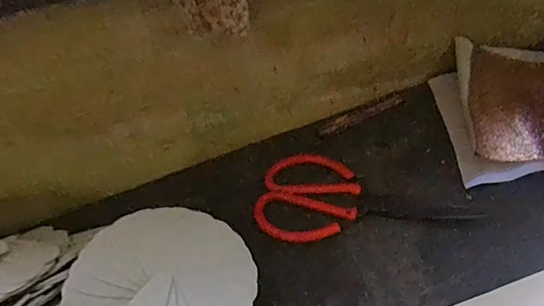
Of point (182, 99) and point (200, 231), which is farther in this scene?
point (182, 99)

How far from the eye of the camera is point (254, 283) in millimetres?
376

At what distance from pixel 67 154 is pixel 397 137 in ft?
1.004

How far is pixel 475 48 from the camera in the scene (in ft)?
1.723

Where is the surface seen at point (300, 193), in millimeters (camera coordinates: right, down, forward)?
(29, 39, 458)

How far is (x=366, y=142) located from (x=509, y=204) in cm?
15.7

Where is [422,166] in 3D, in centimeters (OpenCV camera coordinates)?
(14.9, 1.3, 45.7)

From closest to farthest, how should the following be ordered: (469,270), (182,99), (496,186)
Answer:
(469,270) < (496,186) < (182,99)

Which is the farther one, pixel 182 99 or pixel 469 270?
pixel 182 99

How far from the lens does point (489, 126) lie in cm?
46.8

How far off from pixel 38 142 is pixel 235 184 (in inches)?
6.49

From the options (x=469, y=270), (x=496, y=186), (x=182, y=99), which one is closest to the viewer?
(x=469, y=270)

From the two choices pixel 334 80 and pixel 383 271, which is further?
pixel 334 80

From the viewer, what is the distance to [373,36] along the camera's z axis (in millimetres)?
484

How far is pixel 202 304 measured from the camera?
1.170ft

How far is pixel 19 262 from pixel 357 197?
0.276 metres

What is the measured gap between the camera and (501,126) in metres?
0.465

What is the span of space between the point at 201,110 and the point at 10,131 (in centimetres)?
15.1

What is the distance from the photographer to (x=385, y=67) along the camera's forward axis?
513mm

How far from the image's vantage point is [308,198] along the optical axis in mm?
451

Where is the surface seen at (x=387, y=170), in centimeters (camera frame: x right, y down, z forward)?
(11.5, 1.7, 46.3)

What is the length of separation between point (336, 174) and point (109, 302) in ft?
0.735

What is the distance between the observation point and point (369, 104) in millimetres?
532
